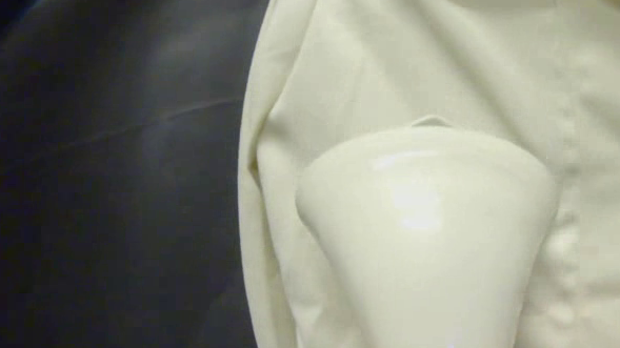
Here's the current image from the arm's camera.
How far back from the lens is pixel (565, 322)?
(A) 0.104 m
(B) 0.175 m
A
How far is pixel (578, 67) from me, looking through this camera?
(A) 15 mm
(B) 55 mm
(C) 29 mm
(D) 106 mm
D
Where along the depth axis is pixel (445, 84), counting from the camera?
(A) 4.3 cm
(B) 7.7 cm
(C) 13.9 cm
C
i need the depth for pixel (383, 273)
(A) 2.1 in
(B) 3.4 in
B
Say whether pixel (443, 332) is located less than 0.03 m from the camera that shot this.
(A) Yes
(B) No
B
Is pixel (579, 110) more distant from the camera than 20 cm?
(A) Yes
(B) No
B
